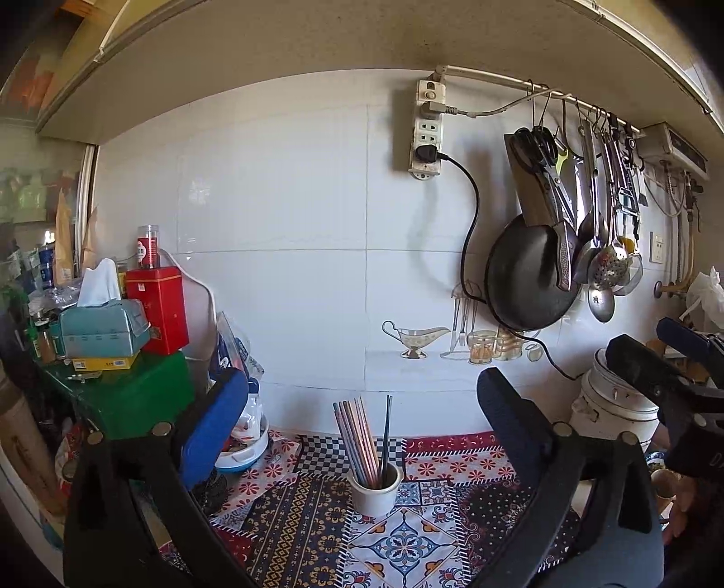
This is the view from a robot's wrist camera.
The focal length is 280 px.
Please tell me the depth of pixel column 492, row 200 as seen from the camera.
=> 18.7 inches
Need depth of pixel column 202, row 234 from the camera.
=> 20.8 inches
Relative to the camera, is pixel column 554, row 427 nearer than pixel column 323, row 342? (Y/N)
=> Y
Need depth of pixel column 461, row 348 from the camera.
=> 21.1 inches
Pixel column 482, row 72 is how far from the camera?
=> 14.0 inches
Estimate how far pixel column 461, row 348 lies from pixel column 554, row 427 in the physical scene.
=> 19.6 inches
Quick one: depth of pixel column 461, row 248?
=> 19.7 inches
